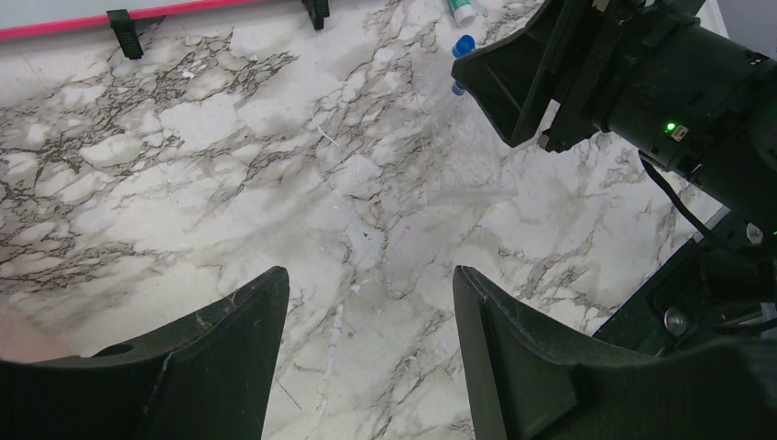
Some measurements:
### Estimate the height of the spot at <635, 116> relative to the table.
0.200m

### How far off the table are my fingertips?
0.187m

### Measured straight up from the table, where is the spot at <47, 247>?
0.000m

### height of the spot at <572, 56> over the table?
0.190m

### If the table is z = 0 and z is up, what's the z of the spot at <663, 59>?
0.215m

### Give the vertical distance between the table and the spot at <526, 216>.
0.000m

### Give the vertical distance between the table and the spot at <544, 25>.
0.184m

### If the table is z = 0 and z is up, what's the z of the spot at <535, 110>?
0.158m

